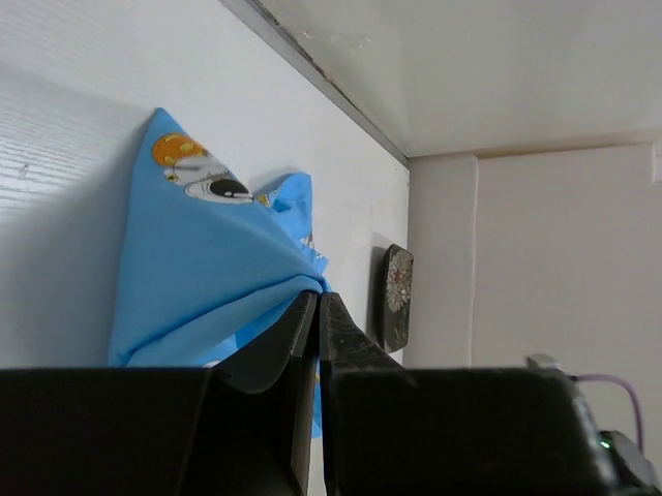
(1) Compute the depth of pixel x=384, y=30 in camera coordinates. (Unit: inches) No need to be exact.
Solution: It's 17 in away.
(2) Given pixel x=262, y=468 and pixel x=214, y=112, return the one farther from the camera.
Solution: Pixel x=214, y=112 is further away.
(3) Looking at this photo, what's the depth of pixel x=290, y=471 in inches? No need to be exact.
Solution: Pixel x=290, y=471 sits about 3 in away.
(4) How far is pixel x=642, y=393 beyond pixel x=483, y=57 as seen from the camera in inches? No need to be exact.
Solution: 12 in behind.
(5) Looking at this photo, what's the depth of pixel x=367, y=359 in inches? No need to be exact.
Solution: Somewhere near 3 in.
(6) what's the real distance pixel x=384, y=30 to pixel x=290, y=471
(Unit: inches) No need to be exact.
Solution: Around 18 in.
